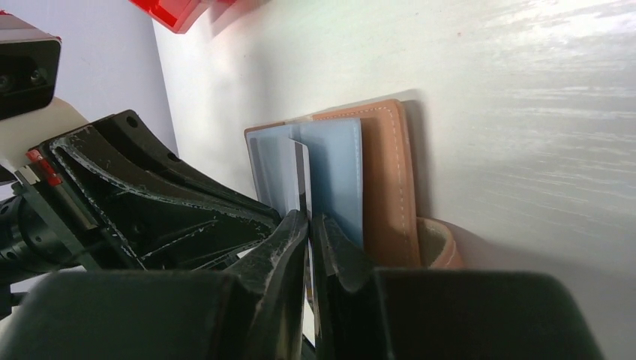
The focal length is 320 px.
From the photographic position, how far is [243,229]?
0.187 metres

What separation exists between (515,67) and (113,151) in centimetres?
18.8

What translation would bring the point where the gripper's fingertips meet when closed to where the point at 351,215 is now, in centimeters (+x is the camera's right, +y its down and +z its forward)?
(1.7, -0.4, -2.2)

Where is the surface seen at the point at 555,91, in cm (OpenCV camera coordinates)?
(5.3, -1.9, 7.1)

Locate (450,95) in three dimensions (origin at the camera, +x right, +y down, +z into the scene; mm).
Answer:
(39, -24, 94)

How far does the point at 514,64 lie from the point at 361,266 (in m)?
0.062

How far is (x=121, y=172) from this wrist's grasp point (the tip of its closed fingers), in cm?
10.5

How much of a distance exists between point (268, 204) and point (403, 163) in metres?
0.113

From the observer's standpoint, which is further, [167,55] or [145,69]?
[145,69]

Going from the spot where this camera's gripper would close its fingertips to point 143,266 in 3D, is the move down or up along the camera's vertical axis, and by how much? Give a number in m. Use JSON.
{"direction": "down", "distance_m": 0.031}

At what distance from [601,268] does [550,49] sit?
1.96 inches

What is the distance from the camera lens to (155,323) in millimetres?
30

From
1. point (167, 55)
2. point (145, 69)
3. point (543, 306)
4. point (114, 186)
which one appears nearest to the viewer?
point (543, 306)

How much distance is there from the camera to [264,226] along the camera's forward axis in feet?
0.615

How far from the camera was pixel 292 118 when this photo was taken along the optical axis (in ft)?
0.606

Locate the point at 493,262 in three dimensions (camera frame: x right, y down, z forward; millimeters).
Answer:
(52, 24, 93)

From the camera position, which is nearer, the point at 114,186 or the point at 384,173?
the point at 384,173

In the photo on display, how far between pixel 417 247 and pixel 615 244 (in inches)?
2.13

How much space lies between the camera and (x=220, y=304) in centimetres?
3.6

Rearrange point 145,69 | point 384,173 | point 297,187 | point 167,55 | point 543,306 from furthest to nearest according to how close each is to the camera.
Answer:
point 145,69
point 167,55
point 297,187
point 384,173
point 543,306

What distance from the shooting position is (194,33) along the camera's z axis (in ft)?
1.119

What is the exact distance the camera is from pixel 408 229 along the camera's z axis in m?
0.112

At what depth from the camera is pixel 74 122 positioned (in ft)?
0.643

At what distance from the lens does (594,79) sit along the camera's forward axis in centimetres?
6.5

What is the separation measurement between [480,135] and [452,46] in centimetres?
2.6

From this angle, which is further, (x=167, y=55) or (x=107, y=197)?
(x=167, y=55)

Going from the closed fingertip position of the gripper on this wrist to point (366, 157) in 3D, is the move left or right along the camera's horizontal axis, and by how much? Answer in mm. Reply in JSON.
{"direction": "right", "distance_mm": 22}
